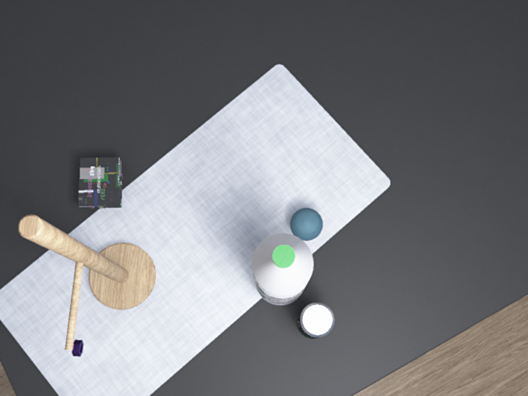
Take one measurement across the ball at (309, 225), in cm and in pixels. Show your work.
Physical size: about 5.5 cm
Edge pixels: (292, 215), (320, 232)
Size in the image = sqrt((320 - 292)^2 + (232 - 215)^2) = 33 px
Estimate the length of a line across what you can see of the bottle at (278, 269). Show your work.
Physical size: about 8.4 cm
Edge pixels: (252, 269), (312, 269)
Size in the image = 312 - 252 = 60 px
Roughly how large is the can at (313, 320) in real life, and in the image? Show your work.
Physical size: about 5.6 cm
Edge pixels: (297, 320), (333, 320)
Size in the image = 333 - 297 = 36 px
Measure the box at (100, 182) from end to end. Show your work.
Physical size: about 8.9 cm
Edge pixels: (100, 157), (100, 207)
Size in the image = 207 - 157 = 50 px
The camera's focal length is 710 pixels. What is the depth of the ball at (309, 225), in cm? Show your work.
Distance from the camera = focal length * physical size / size in the image = 710 * 5.5 / 33 = 118.3 cm
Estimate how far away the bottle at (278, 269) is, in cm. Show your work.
Distance from the camera = focal length * physical size / size in the image = 710 * 8.4 / 60 = 99.4 cm
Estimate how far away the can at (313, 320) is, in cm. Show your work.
Distance from the camera = focal length * physical size / size in the image = 710 * 5.6 / 36 = 110.4 cm
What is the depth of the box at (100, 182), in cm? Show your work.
Distance from the camera = focal length * physical size / size in the image = 710 * 8.9 / 50 = 126.4 cm
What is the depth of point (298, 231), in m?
1.212
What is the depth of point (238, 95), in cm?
131.7
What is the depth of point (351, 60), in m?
1.330
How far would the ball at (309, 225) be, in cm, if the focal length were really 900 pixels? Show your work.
Distance from the camera = focal length * physical size / size in the image = 900 * 5.5 / 33 = 150.0 cm
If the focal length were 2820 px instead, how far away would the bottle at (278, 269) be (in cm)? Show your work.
Distance from the camera = focal length * physical size / size in the image = 2820 * 8.4 / 60 = 394.8 cm
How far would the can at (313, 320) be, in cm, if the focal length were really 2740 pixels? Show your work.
Distance from the camera = focal length * physical size / size in the image = 2740 * 5.6 / 36 = 426.2 cm
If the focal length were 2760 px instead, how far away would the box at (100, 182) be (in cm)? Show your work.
Distance from the camera = focal length * physical size / size in the image = 2760 * 8.9 / 50 = 491.3 cm
